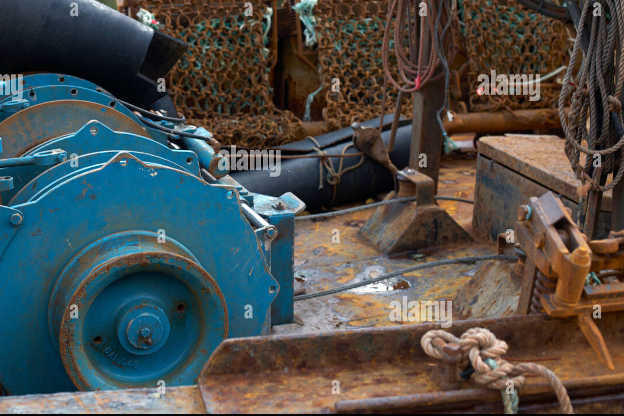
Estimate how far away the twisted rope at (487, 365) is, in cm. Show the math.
Edge pixels: (437, 330), (567, 414)
Actual size ≈ 35.9 cm
Apparent size = √((567 - 437)² + (414 - 330)²) = 155 px
Focal length ≈ 760 px
Distance = focal length × actual size / apparent size = 760 × 35.9 / 155 = 176.0 cm
